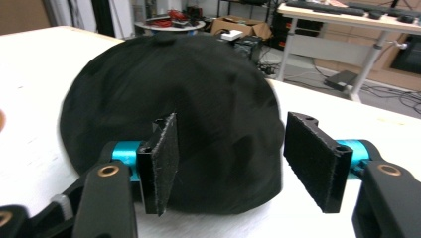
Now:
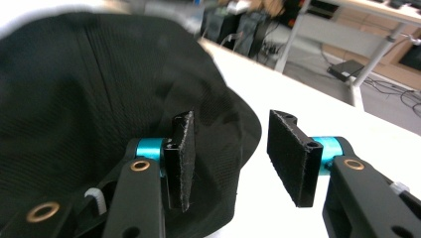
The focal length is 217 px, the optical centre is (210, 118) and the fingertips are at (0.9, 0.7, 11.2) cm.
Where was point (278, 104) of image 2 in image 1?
[293, 107]
